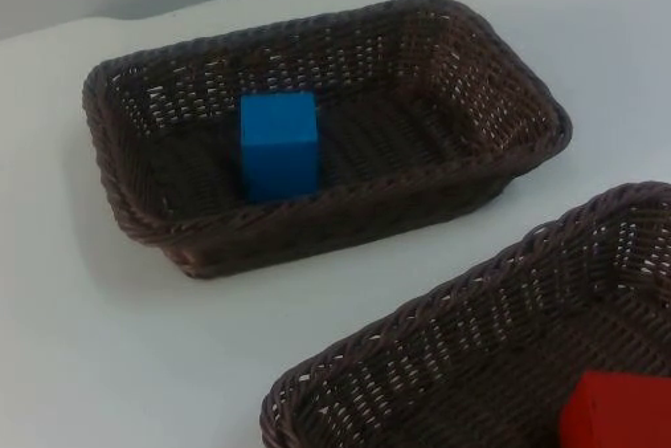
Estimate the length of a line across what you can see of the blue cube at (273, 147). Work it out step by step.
Real size ≈ 5.0 cm
Endpoints: (241, 149), (319, 145)
Size in pixels = sqrt((319 - 241)^2 + (149 - 145)^2) = 78 px
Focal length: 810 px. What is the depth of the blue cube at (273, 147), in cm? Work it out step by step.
Distance = focal length * real size / size in pixels = 810 * 5.0 / 78 = 51.9 cm
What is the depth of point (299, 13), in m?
0.736
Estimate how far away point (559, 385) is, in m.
0.457
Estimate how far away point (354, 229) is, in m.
0.524
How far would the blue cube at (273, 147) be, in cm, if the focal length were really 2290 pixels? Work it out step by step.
Distance = focal length * real size / size in pixels = 2290 * 5.0 / 78 = 146.8 cm
